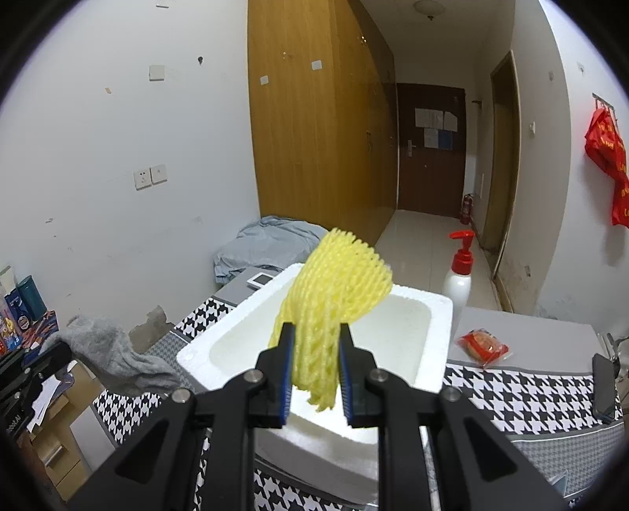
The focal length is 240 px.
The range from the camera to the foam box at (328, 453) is 0.10 meters.
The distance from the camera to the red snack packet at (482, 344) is 0.30 meters.
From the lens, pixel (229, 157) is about 1.26 meters away.
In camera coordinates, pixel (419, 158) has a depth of 3.11 meters.
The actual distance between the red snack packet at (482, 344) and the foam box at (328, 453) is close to 0.34 meters.
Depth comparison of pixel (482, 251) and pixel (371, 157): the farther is pixel (482, 251).
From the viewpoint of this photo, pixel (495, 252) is 2.15 meters away.
